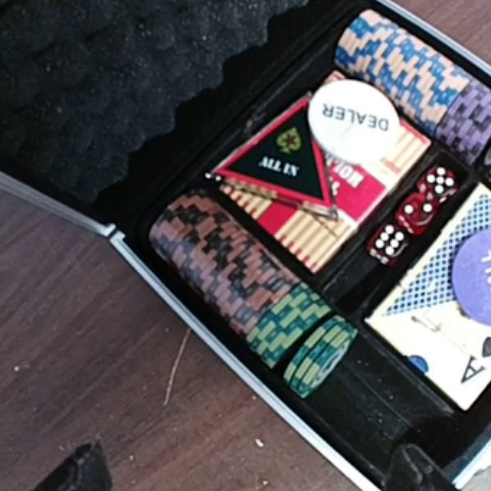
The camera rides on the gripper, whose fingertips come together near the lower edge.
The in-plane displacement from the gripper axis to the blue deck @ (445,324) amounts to 0.092 m to the right and 0.041 m down.
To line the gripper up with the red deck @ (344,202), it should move 0.048 m to the right and 0.000 m up.
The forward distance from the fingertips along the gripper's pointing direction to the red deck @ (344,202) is 0.153 m.
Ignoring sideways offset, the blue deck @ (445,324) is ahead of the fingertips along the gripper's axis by 0.107 m.
